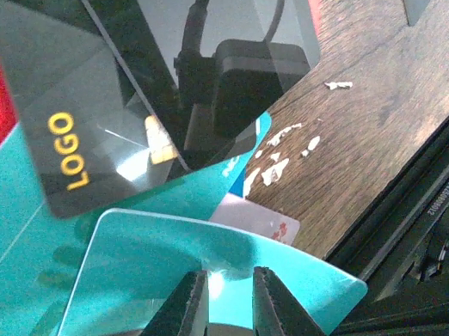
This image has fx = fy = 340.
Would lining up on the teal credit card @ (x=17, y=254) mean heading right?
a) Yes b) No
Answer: b)
